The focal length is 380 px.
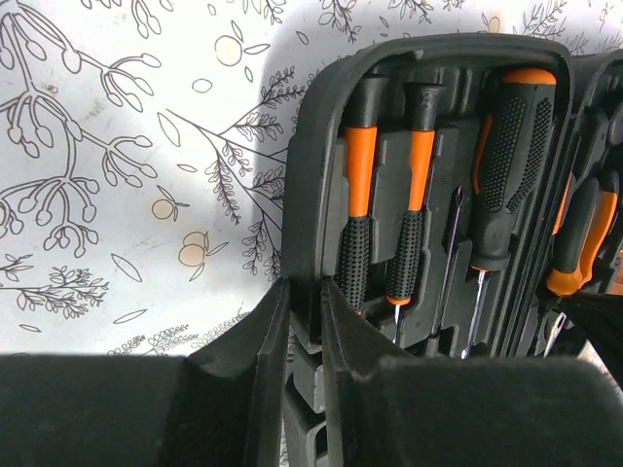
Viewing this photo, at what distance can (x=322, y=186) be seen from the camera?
12.0 centimetres

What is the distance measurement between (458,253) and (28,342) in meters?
0.176

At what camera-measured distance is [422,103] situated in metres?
0.137

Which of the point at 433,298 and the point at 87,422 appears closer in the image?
the point at 87,422

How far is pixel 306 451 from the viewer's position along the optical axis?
0.551 ft

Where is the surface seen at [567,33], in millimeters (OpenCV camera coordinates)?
(145, -117, 213)

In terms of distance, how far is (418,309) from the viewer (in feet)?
0.597

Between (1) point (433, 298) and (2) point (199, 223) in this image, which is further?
(1) point (433, 298)

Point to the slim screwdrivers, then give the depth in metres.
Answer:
(355, 224), 0.139 metres

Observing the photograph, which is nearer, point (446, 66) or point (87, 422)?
point (87, 422)

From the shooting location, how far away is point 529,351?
0.962 feet

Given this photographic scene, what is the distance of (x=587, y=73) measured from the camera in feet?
0.601

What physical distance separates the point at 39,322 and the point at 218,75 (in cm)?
9.5

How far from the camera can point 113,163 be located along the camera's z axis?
0.365 feet

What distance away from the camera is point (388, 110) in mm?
138

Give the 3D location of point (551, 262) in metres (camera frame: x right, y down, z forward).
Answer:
(0.173, 0.017, 0.272)

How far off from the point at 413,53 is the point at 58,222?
0.121 metres

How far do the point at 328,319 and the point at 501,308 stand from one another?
0.569 feet
